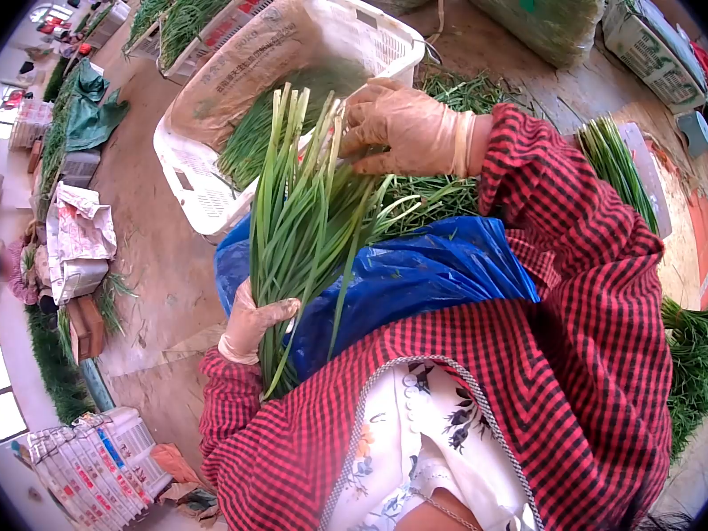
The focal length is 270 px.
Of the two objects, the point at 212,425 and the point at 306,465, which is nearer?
the point at 306,465

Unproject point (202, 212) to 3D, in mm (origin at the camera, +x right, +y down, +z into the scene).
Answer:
(-370, -129, 581)

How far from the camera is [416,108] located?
20.0 centimetres

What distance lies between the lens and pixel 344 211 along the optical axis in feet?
0.94

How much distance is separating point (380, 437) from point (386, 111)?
0.28 metres

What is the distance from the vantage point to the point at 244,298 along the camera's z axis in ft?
1.03

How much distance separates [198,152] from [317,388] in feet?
2.80

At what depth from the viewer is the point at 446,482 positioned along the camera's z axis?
13.8 centimetres

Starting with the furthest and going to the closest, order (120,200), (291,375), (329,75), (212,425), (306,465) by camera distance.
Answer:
(120,200), (329,75), (291,375), (212,425), (306,465)

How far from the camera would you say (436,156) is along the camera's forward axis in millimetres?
199

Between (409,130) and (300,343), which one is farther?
(300,343)

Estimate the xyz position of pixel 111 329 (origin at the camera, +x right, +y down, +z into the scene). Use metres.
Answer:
(-1.619, 0.414, 1.225)

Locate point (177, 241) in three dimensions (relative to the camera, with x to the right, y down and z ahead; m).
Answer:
(-0.776, -0.106, 1.008)

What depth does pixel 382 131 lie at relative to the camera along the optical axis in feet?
0.69

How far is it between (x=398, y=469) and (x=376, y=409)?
66 millimetres

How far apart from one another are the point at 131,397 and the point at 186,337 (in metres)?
0.97

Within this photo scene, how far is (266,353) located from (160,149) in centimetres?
68.0

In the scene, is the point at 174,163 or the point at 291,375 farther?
the point at 174,163

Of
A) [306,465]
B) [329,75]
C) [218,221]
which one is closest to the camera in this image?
[306,465]

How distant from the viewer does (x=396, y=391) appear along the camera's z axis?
0.765 ft

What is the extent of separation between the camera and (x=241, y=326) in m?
0.30

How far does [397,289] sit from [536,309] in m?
0.20

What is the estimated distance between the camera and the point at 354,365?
0.835 feet
